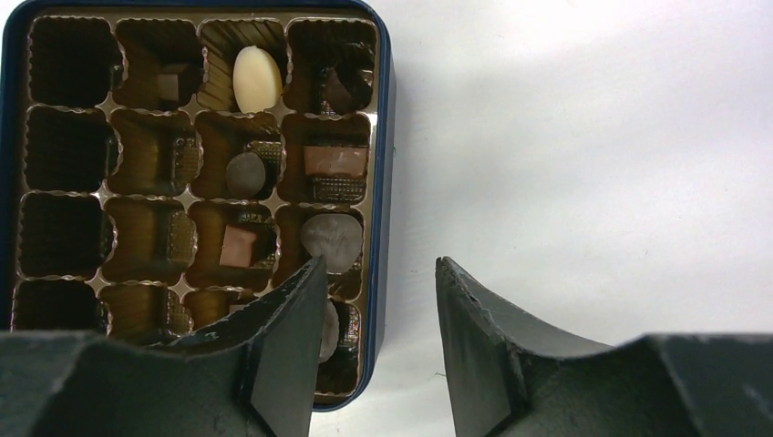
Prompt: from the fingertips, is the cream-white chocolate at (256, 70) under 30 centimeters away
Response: Yes.

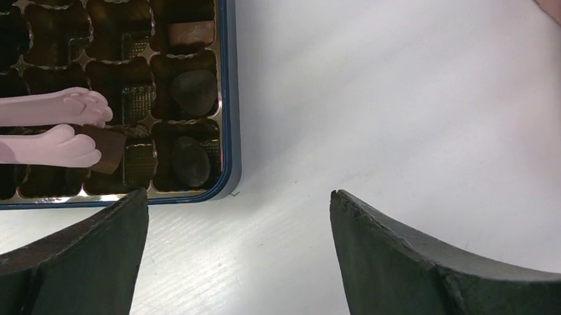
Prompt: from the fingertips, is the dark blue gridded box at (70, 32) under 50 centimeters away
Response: Yes.

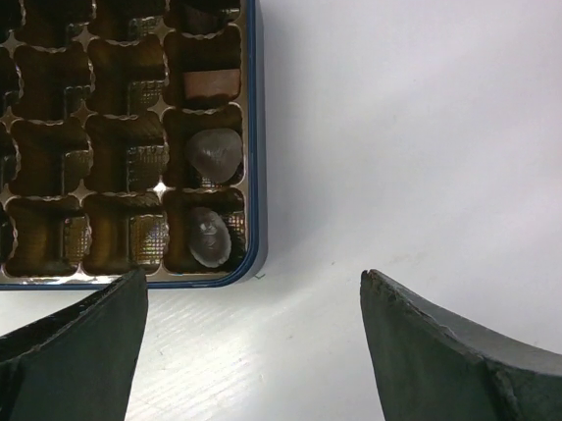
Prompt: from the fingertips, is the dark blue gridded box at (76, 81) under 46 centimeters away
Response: Yes.

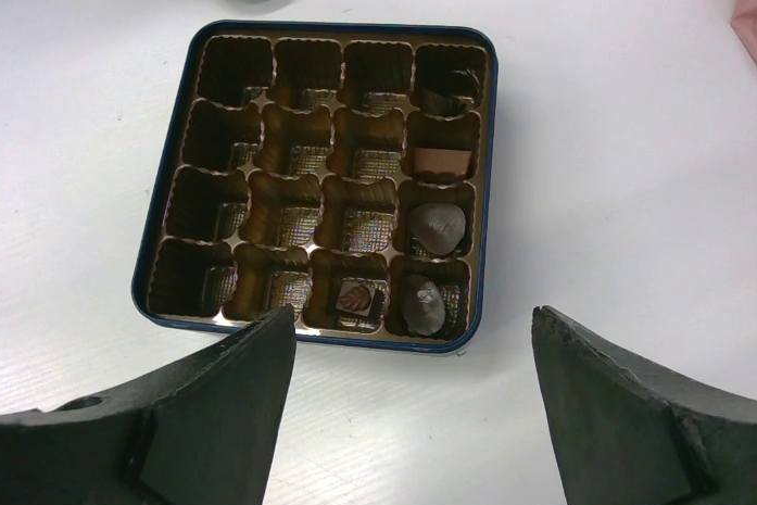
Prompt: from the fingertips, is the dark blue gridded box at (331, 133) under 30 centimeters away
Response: Yes.

